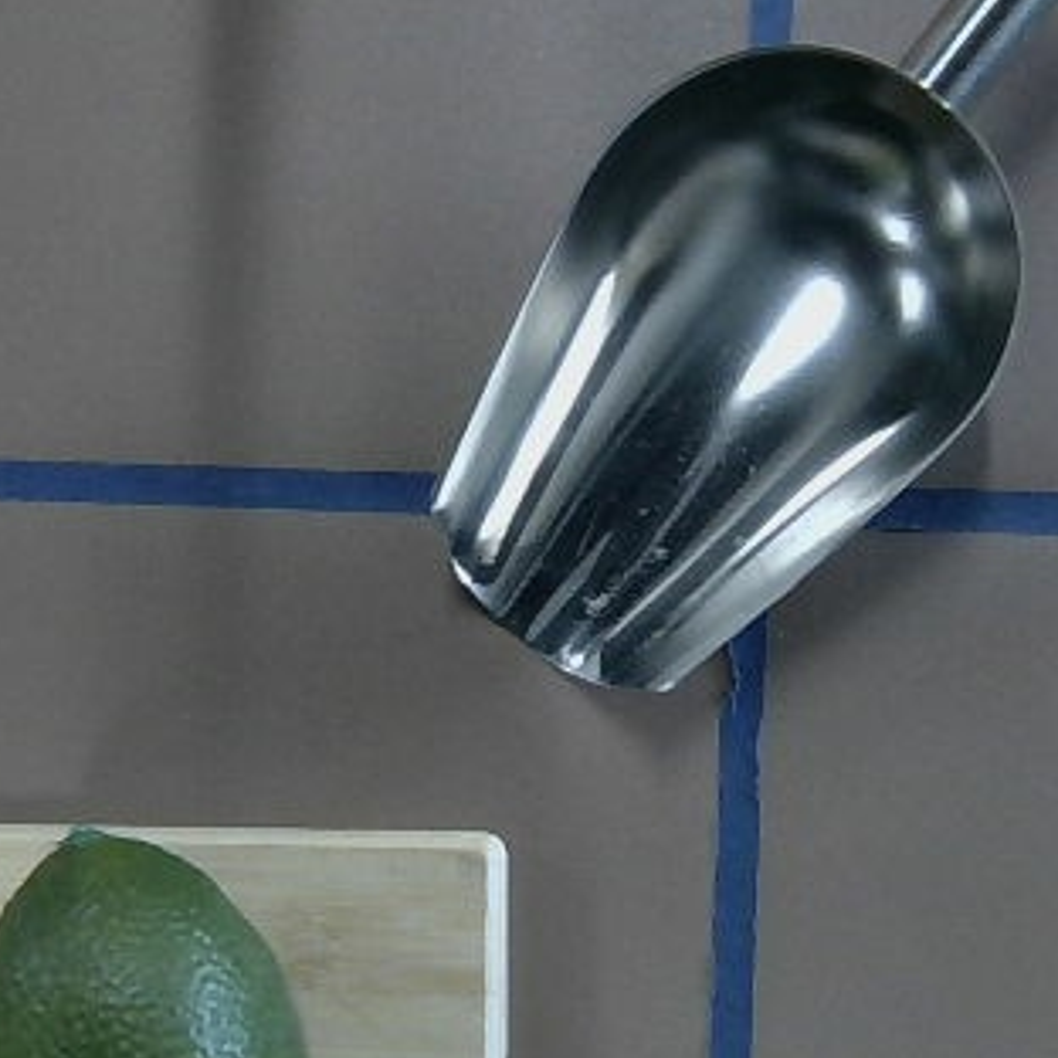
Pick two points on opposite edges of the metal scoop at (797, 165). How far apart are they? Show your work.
True size ≈ 8.5 cm
Opposite edges: (666, 91), (1015, 287)
Apparent size = sqrt((1015 - 666)^2 + (287 - 91)^2) = 400 px
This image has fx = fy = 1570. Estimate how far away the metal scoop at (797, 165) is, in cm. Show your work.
Distance = focal length * true size / apparent size = 1570 * 8.5 / 400 = 33.4 cm
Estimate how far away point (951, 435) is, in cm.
33.3
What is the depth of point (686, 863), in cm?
36.9
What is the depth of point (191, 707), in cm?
38.2
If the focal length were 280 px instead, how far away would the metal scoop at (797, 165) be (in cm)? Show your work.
Distance = focal length * true size / apparent size = 280 * 8.5 / 400 = 6.0 cm
